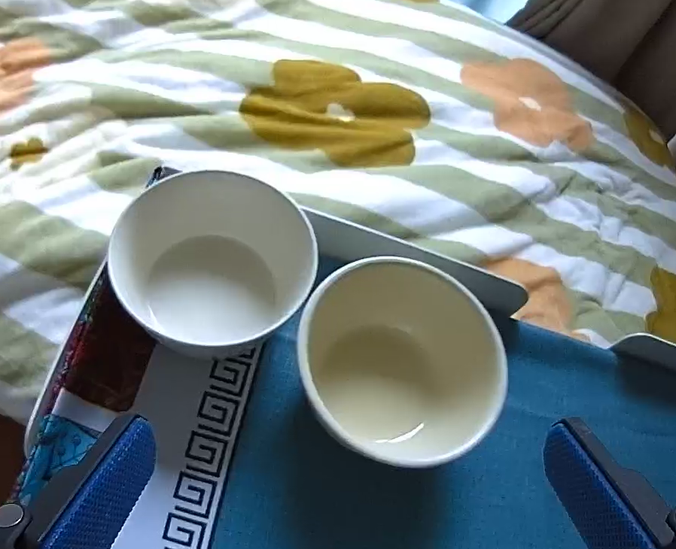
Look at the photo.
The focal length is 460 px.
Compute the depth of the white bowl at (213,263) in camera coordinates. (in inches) 12.0
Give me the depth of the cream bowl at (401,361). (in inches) 11.7
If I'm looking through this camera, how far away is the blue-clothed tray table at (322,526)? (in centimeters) 26.1
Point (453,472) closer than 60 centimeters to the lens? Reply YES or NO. YES
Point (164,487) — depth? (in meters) 0.246
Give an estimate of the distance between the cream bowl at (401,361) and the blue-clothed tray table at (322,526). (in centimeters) 12.0
